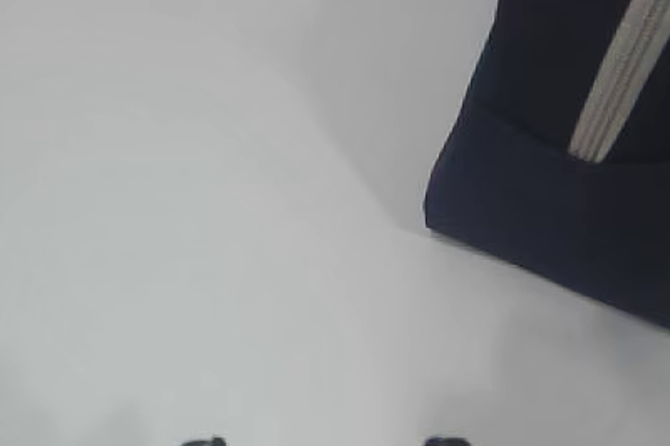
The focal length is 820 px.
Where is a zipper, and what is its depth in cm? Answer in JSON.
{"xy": [642, 32], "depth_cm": 28.9}
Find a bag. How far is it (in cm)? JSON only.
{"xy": [602, 108], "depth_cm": 31.5}
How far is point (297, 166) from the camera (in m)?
0.46
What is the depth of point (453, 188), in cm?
39.8
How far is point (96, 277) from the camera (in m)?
0.42
